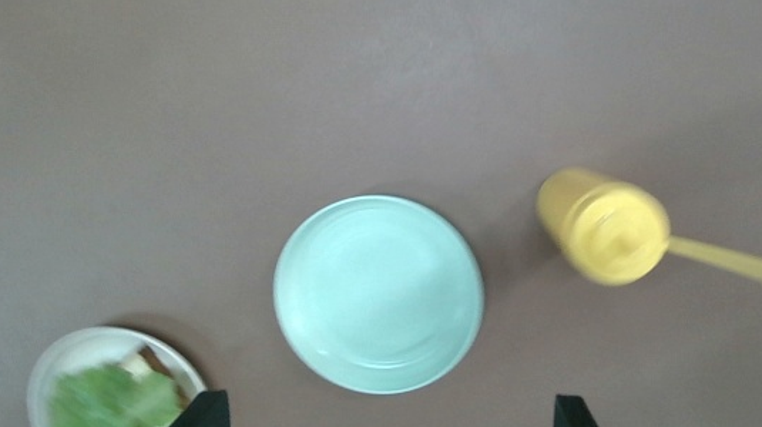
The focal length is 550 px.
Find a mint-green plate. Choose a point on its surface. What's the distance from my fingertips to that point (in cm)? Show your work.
Where the fingertips would meet: at (397, 406), depth ≈ 16.4 cm
Mint-green plate: at (378, 281), depth ≈ 54.5 cm
Ahead = object depth - fingertip depth = 54.5 - 16.4 = 38.1 cm
Right of the fingertips ≈ -4.4 cm
Down from the fingertips ≈ 1.5 cm
Total distance = sqrt(ahead^2 + right^2 + down^2) = sqrt(38.1^2 + (-4.4)^2 + 1.5^2) = 38.4 cm
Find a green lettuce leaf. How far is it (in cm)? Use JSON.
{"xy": [108, 416], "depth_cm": 58.0}
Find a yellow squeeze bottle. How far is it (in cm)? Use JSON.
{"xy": [608, 225], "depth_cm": 35.2}
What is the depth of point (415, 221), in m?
0.526
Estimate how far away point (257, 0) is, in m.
0.510
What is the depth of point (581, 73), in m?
0.500
